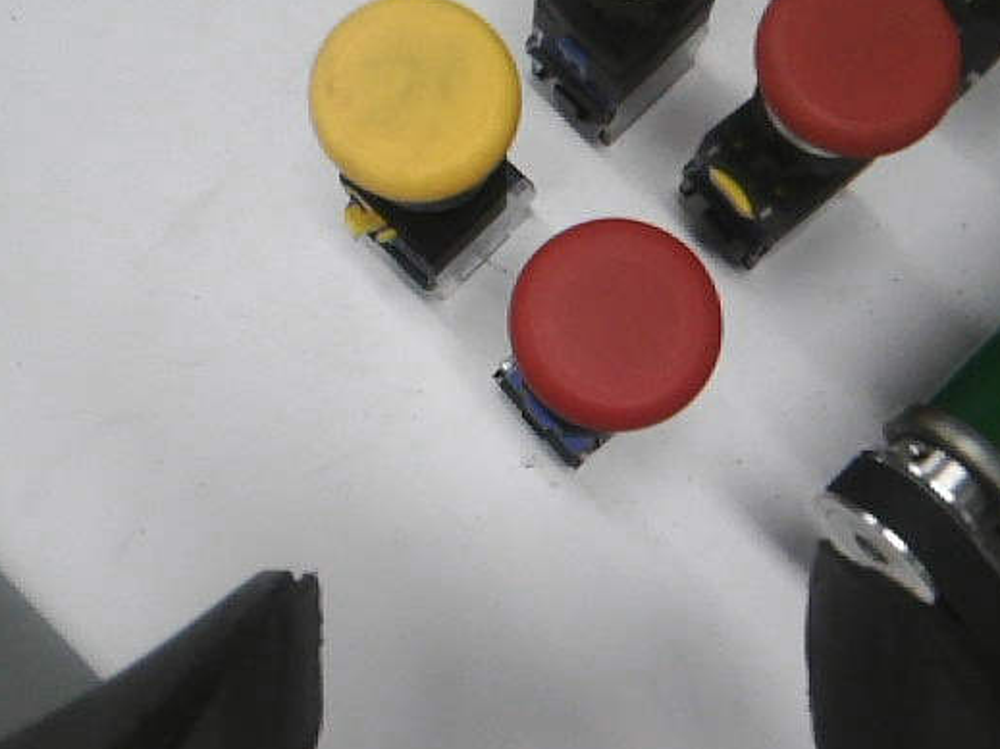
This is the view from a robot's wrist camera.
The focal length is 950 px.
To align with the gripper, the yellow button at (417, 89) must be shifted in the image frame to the right.
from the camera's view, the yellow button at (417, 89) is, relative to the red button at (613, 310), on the left.
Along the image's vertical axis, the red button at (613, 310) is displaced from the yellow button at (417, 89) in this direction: down.
